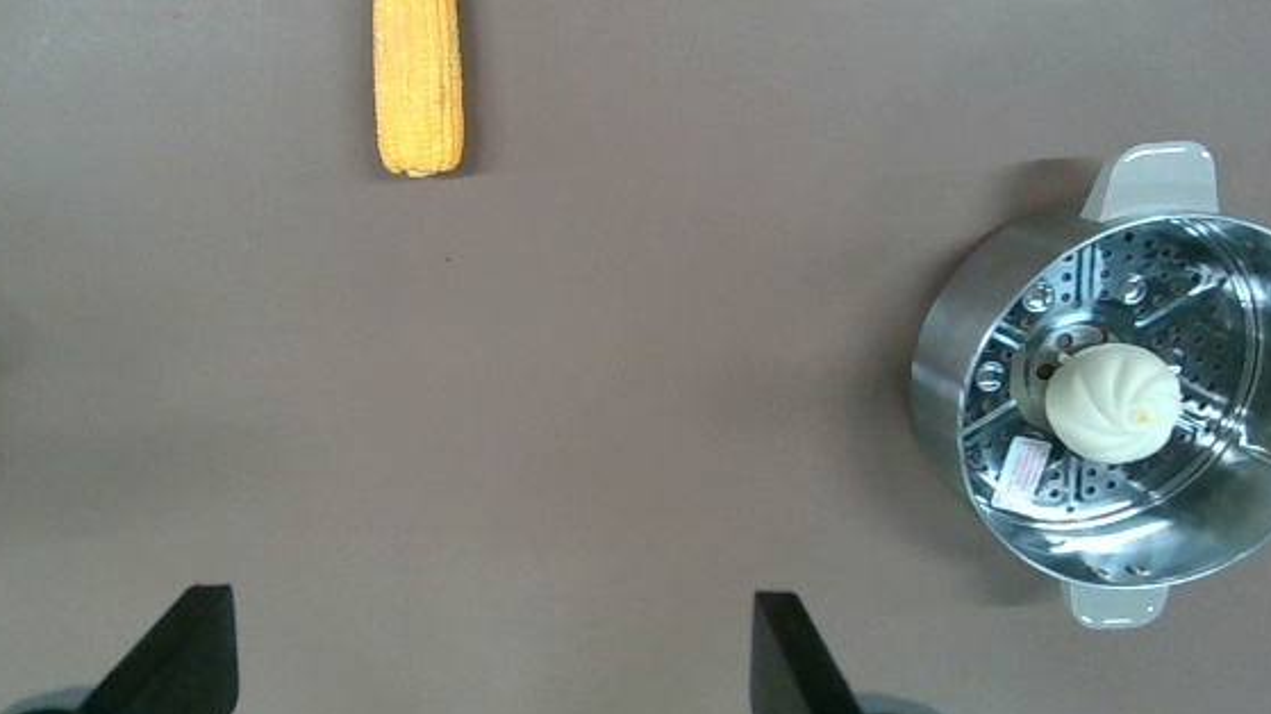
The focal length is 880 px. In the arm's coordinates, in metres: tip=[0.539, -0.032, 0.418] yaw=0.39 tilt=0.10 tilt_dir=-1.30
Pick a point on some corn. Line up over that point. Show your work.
Corn: at (414, 14)
Where the gripper would land: (544, 248)
Error right in the picture ≈ -0.071 m
Error up in the picture ≈ 0.143 m
Picture right, in the arm's axes = (cos(yaw), sin(yaw)) = (cos(0.39), sin(0.39)) = (0.925, 0.380)
Picture up, in the arm's axes = (-sin(yaw), cos(yaw)) = (-0.380, 0.925)
Move = error right × picture right + error up × picture up = -0.071 × (0.925, 0.380) + 0.143 × (-0.380, 0.925) = (-0.120, 0.105) m
Goal = tip + move = (0.539, -0.032) + (-0.120, 0.105) = (0.419, 0.073) m
Distance to move = √((-0.120)² + 0.105²) = 0.159 m
Lined up to begin with (within 0.02 m)? 0.159 ≥ 0.02, so no
